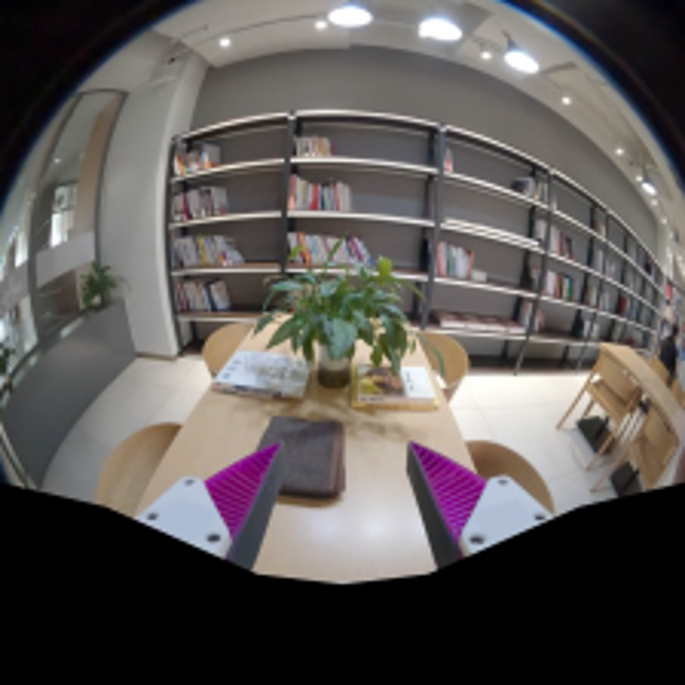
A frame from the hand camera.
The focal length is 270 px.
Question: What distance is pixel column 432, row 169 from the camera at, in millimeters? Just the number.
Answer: 1481

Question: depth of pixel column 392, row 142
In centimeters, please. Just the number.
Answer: 164

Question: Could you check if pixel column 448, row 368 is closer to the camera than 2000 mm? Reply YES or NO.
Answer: YES

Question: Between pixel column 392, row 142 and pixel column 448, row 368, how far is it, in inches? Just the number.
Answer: 70

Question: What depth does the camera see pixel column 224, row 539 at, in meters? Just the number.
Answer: 0.06

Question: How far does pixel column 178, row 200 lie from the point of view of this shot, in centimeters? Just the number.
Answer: 168

